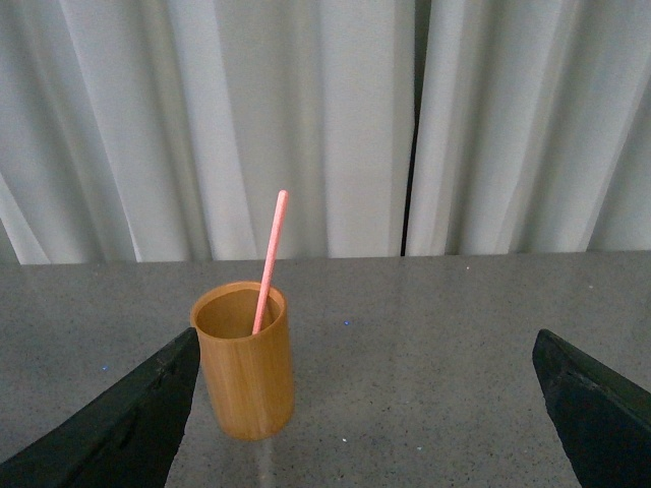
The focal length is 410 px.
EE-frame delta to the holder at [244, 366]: 7 cm left, 17 cm down, 16 cm forward
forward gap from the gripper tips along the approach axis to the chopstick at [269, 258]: 23 cm
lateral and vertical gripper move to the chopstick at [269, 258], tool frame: 6 cm left, 12 cm down
